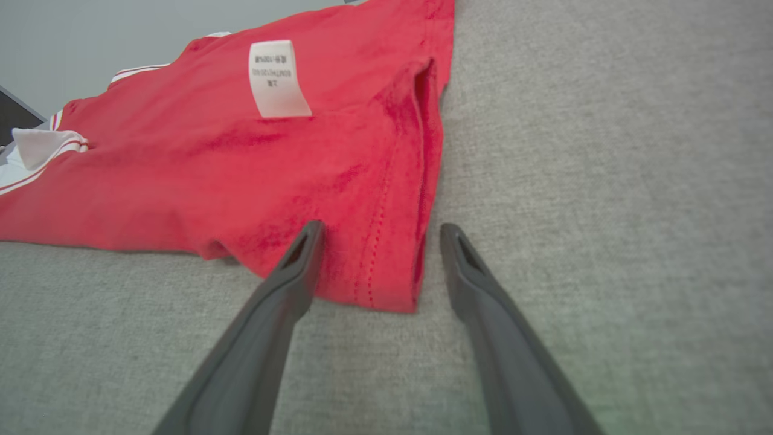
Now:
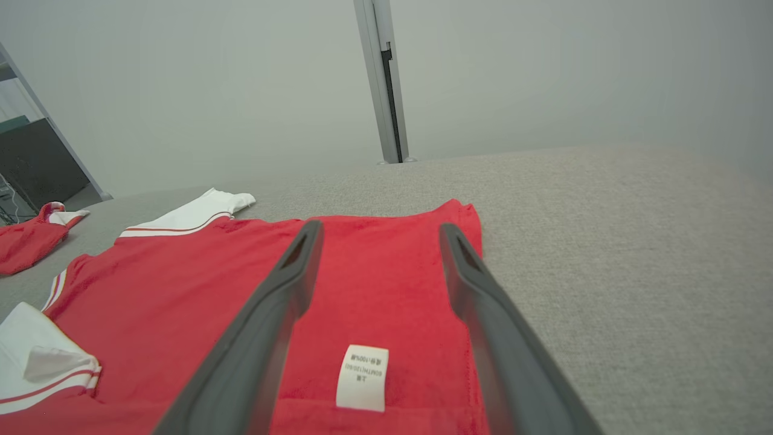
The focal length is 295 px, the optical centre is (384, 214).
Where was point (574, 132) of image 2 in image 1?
out of view
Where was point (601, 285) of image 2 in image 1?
[685, 123]
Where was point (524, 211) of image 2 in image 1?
[536, 20]
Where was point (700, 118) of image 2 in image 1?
out of view
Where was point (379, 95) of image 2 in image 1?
out of view
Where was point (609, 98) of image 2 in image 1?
out of view
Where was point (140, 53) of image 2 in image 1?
out of view
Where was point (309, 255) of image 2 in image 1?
on the gripper
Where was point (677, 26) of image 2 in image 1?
out of view
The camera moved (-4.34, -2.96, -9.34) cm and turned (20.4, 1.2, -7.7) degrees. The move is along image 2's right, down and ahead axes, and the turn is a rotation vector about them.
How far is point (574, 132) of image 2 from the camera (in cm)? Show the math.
Match in image 1: out of view, so can't triangulate
Depth: about 62.6 cm
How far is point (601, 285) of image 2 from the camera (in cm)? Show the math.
Match in image 1: (685, 123)
Lens distortion: too large to triangulate
Depth: about 19.6 cm
